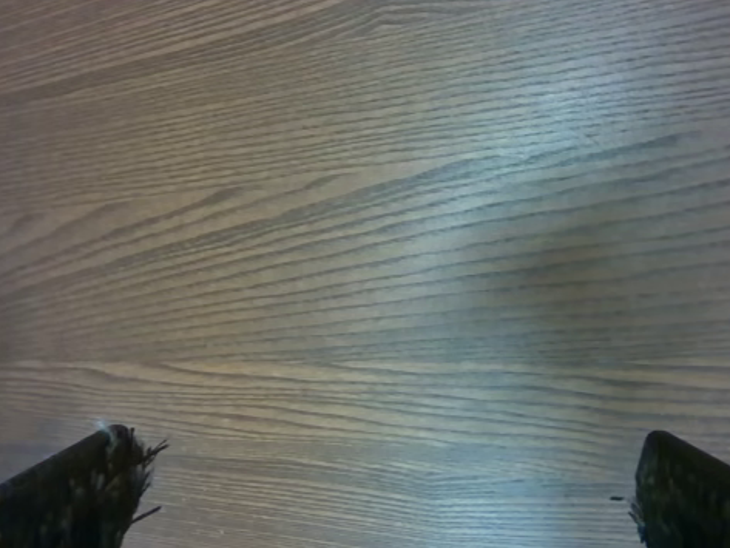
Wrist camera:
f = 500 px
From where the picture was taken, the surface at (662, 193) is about 251 mm away.
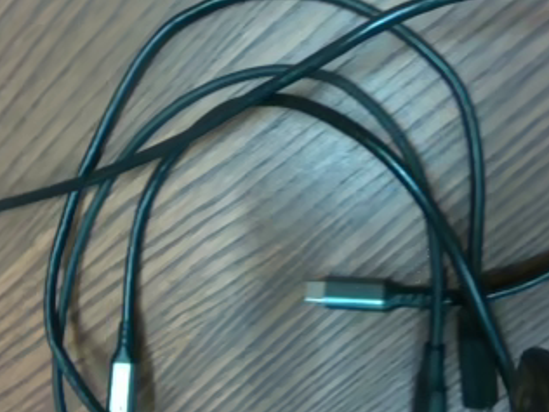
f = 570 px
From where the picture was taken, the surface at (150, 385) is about 230 mm away.
